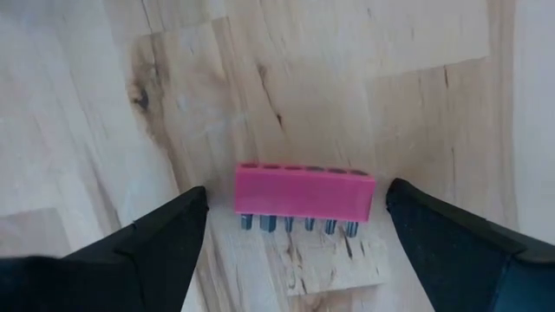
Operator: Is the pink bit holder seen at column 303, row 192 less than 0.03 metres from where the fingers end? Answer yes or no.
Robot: Yes.
